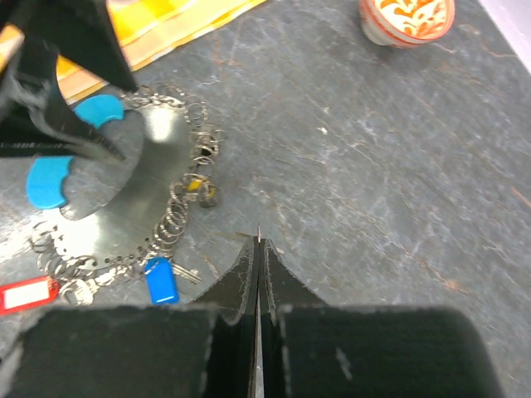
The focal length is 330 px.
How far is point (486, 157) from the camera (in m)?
0.420
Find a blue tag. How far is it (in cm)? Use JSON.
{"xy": [159, 274], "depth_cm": 28.3}
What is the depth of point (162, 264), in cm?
28.5
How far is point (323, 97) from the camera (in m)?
0.366
